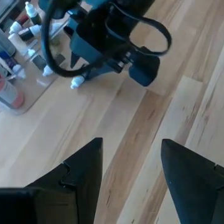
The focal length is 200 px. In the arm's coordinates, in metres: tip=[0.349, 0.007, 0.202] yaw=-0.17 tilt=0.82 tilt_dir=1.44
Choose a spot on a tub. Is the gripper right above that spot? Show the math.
Tub: at (10, 108)
Where the gripper would land: (131, 190)
Offset right in the picture ~ -0.197 m
Offset up in the picture ~ 0.127 m
Picture right, in the arm's axes = (cos(yaw), sin(yaw)) = (cos(-0.17), sin(-0.17)) = (0.986, -0.169)
Picture up, in the arm's axes = (-sin(yaw), cos(yaw)) = (0.169, 0.986)
Move = offset right * picture right + offset up * picture up = -0.197 * (0.986, -0.169) + 0.127 * (0.169, 0.986) = (-0.173, 0.159) m
Target = tip + move = (0.349, 0.007) + (-0.173, 0.159) = (0.176, 0.166) m
Distance to move = sqrt((-0.173)**2 + 0.159**2) = 0.235 m
Lined up (within 0.02 m)? 0.235 >= 0.02, so no
